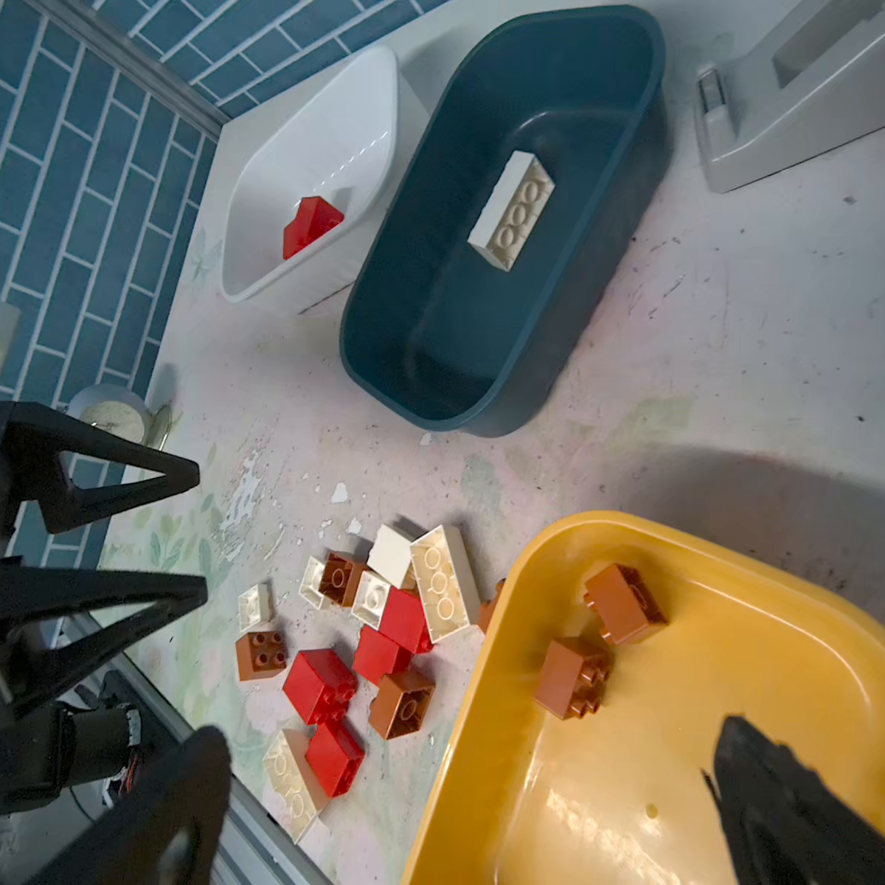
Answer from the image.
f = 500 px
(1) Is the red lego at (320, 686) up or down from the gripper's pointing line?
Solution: Down.
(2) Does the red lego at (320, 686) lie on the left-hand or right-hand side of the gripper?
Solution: Left!
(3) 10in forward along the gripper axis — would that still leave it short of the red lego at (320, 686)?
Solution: No.
